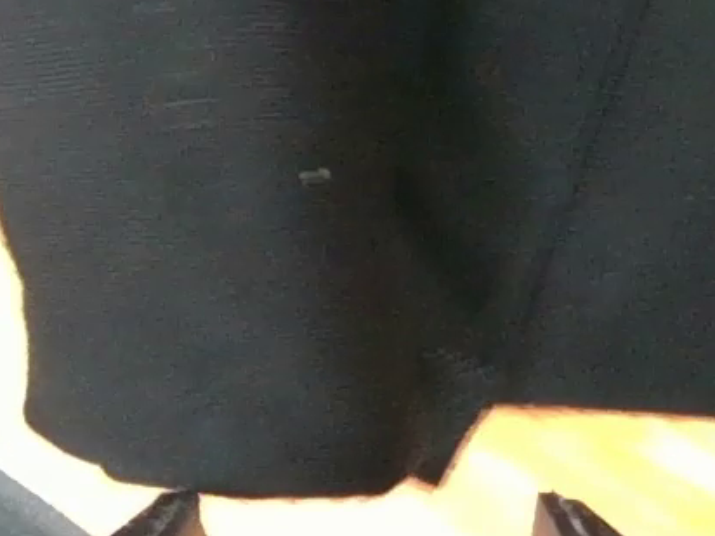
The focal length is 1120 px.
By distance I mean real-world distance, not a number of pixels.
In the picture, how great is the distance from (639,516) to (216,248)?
0.076 m

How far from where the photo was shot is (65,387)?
0.169 meters

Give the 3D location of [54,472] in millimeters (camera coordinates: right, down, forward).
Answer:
(-57, 39, 210)

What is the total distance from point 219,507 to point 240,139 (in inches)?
2.92

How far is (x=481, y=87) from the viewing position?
169 millimetres

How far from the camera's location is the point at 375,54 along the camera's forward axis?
0.164 m

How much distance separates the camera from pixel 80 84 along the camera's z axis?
159 millimetres

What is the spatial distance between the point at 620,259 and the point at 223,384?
60 mm

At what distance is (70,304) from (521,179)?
69mm

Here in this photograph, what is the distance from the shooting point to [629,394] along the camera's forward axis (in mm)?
166

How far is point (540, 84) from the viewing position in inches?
6.53

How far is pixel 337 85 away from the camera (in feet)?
0.517

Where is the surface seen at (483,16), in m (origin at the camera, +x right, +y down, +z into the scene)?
(0.018, -0.036, 0.167)

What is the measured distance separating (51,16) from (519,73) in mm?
67

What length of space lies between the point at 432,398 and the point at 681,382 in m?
0.038

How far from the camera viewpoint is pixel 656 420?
167 mm

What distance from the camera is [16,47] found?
162 millimetres

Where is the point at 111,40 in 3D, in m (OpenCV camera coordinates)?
(-0.033, -0.030, 0.156)
